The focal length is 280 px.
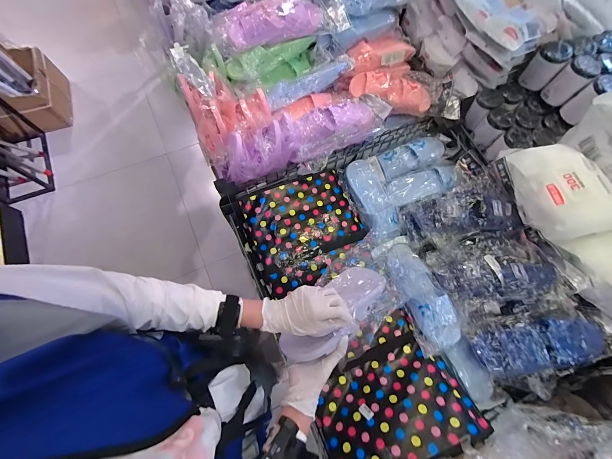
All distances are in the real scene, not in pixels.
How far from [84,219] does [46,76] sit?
0.956 meters

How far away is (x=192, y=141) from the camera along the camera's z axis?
6.750 feet

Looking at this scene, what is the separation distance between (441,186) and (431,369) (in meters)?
0.542

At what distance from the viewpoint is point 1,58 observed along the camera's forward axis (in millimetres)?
1783

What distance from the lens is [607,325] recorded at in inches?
28.12

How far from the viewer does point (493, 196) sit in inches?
32.00

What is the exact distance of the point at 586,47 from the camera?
32.02 inches

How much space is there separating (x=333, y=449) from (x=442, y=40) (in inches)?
49.65

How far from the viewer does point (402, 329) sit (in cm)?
75.3

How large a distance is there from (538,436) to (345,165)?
0.862m

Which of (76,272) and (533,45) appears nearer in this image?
(76,272)

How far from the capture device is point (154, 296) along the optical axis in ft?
1.333

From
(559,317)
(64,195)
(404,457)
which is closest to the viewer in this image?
(404,457)

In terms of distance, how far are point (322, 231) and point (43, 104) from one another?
213.5cm

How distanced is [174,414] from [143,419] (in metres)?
0.043

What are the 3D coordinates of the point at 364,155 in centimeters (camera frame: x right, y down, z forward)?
(19.7, -24.9, 93.2)

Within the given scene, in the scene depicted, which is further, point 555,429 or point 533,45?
point 533,45

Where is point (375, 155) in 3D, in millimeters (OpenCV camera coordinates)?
(236, -253, 942)

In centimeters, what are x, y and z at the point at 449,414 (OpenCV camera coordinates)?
(30.9, 39.9, 59.4)

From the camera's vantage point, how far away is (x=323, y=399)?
700 millimetres

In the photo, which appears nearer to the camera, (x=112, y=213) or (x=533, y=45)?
(x=533, y=45)

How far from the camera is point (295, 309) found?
18.68 inches

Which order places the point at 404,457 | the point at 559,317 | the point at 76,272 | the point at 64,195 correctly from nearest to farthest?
the point at 76,272 → the point at 404,457 → the point at 559,317 → the point at 64,195
